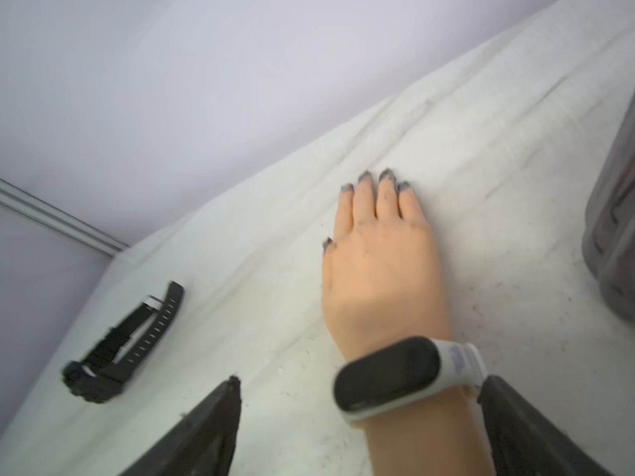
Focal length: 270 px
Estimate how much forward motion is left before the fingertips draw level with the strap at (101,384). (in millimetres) The approach-axis offset between the TCP and the strap at (101,384) is 119 mm.
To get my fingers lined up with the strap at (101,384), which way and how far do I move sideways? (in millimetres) To line the gripper up with the strap at (101,384), it needs to move 259 mm to the left.
